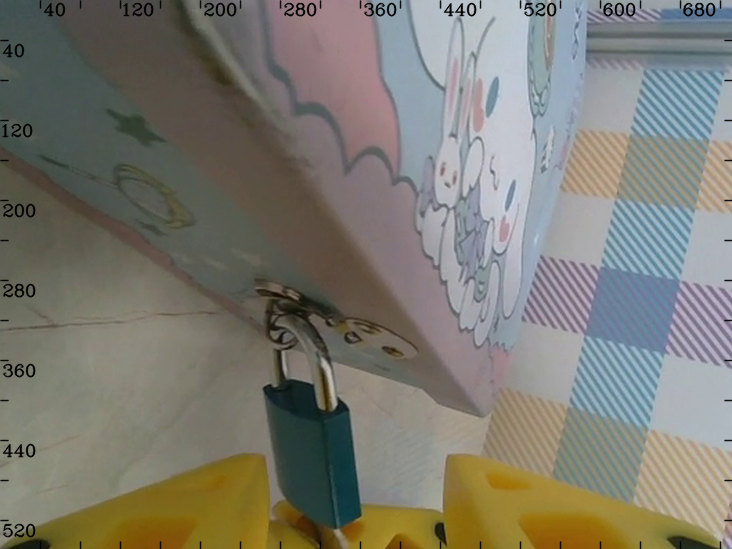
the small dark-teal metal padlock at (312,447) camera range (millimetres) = 105
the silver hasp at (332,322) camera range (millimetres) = 114
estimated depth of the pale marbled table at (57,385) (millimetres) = 115
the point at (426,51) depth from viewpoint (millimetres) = 75
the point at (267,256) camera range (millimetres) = 89
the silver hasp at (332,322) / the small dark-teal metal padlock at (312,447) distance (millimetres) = 25
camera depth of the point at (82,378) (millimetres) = 121
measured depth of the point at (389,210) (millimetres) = 78
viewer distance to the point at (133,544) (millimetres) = 69
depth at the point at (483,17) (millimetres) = 92
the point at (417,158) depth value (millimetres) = 81
